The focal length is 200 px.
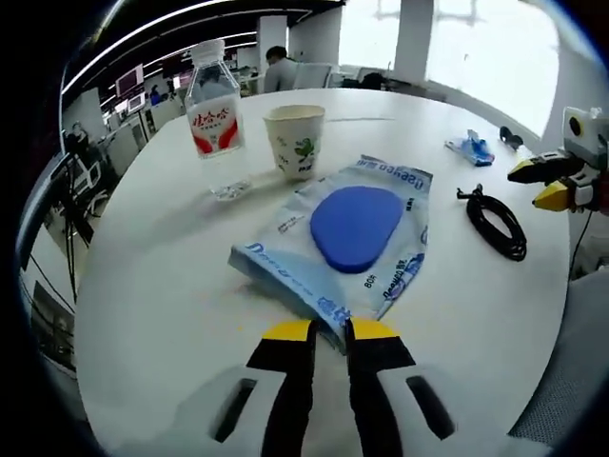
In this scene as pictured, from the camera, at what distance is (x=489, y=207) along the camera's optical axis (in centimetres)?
22.2

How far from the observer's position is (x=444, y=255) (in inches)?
6.69

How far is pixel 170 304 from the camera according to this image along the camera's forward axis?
126mm

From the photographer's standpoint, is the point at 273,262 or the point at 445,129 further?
the point at 445,129

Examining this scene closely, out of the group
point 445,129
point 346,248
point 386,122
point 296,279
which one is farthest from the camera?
point 445,129

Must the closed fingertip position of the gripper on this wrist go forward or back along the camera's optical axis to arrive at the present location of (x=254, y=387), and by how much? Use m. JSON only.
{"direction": "back", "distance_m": 0.073}

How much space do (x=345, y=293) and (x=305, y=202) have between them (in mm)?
99

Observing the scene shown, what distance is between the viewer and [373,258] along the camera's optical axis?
0.508 feet

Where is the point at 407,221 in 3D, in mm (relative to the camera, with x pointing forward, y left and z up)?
(188, -83, 14)

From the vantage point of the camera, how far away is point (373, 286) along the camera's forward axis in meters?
0.146

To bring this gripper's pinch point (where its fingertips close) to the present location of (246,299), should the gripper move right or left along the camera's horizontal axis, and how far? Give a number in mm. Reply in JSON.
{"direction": "left", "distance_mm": 55}

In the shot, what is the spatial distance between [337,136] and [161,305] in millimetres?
367

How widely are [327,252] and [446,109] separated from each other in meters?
1.310

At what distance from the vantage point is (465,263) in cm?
16.4

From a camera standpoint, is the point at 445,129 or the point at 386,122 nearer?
the point at 386,122

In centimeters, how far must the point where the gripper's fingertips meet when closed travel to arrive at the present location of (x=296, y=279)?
2.8

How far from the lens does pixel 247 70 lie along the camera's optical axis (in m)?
3.690

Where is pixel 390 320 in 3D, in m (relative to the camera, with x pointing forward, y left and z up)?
(0.131, -0.048, -0.062)

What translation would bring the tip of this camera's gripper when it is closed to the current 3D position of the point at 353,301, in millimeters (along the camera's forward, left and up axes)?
(14, -24, 3)

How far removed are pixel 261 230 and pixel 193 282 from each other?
0.254 ft

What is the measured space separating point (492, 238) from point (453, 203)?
0.239 feet

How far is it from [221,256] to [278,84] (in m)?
1.984

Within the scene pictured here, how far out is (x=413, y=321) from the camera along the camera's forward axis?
0.424 ft

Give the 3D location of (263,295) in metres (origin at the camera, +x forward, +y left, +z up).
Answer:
(0.141, 0.046, -0.045)

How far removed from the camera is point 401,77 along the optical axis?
2196 mm

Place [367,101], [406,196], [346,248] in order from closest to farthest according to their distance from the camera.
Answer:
[346,248]
[406,196]
[367,101]
